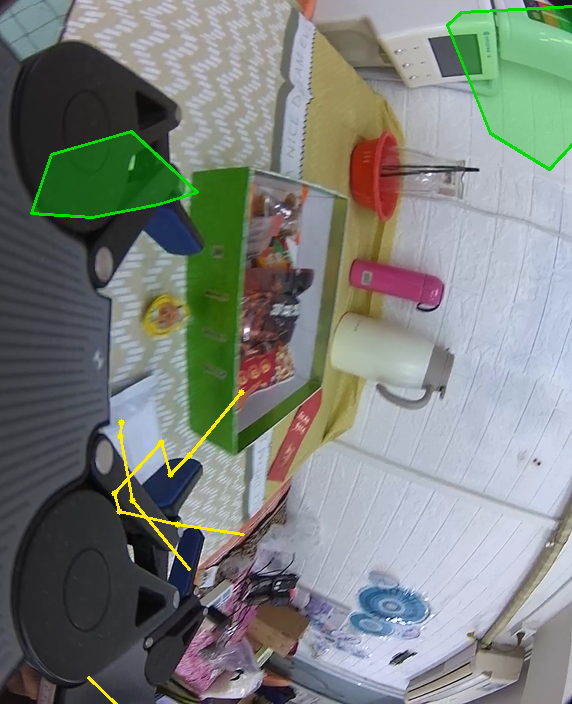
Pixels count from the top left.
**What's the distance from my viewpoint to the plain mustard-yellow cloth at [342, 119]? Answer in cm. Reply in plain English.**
That's 43.2cm.

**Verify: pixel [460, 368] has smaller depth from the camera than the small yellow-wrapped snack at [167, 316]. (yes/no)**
No.

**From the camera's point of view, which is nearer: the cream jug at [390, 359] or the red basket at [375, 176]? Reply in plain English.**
Closer: the red basket

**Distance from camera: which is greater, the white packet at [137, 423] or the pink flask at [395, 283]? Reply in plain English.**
The farther one is the pink flask.

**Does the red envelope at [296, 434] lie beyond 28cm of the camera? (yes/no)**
Yes.

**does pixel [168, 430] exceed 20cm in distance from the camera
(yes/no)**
Yes.

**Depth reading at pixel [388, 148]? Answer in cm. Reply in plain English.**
48.0cm, roughly.

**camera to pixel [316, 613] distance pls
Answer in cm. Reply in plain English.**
About 124.2cm.

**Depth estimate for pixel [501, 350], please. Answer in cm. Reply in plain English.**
60.3cm.

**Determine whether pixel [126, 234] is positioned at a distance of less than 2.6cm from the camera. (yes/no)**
No.

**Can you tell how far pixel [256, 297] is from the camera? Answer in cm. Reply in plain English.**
The depth is 32.2cm.

